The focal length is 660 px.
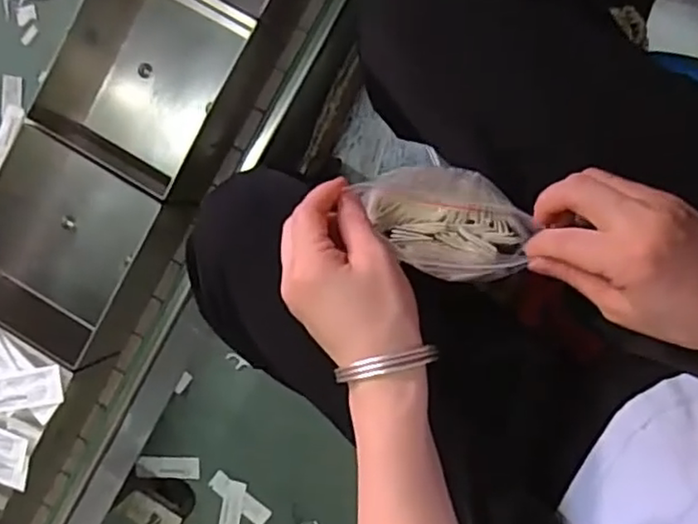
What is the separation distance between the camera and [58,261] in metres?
0.614

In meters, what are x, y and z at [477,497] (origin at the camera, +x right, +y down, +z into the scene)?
(0.088, 0.161, 0.454)

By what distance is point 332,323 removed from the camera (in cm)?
36.6

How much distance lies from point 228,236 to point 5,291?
246 mm

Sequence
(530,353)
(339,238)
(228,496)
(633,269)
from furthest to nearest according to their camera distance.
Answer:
1. (228,496)
2. (530,353)
3. (339,238)
4. (633,269)

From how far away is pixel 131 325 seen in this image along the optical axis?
0.606m

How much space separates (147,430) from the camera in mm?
781

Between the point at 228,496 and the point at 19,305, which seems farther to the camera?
the point at 228,496

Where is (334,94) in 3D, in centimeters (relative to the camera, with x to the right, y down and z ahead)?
(-1.4, -16.1, 63.9)

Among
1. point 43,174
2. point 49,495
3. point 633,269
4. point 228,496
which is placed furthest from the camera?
point 228,496

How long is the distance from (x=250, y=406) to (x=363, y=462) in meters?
0.539

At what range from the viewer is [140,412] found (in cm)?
76.1

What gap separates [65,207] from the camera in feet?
1.955

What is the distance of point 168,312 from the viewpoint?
610 millimetres

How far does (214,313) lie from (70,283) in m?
0.203

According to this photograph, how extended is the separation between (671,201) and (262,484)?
0.723m

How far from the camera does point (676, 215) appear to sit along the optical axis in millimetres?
343

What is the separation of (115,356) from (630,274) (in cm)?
45.7

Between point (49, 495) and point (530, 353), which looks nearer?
point (530, 353)

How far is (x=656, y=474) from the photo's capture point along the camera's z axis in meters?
0.349

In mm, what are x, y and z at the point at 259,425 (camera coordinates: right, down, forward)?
(-120, 220, 891)

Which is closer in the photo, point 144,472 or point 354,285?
point 354,285

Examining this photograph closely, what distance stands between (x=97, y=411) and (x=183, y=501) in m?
0.367
